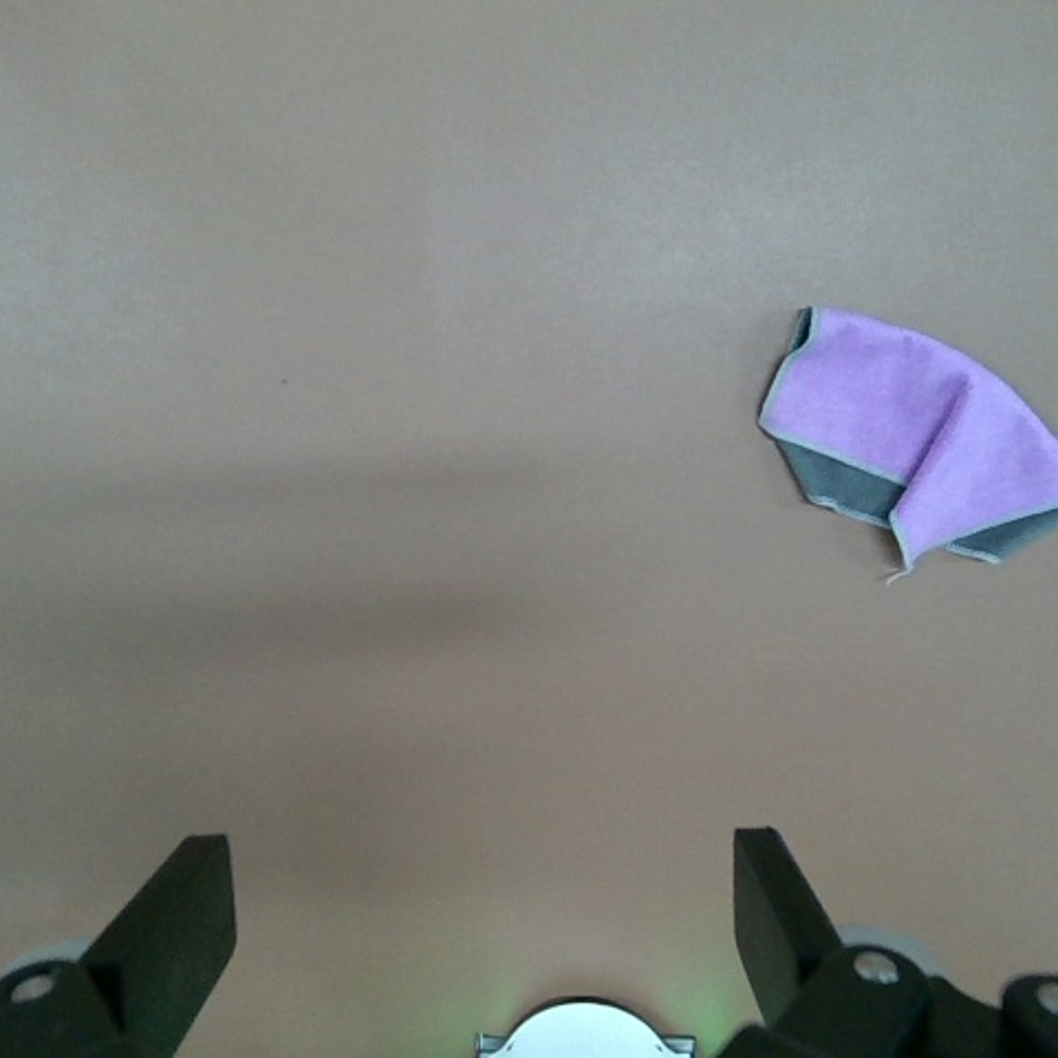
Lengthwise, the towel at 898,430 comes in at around 22.2cm.
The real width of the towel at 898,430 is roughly 12.6cm.
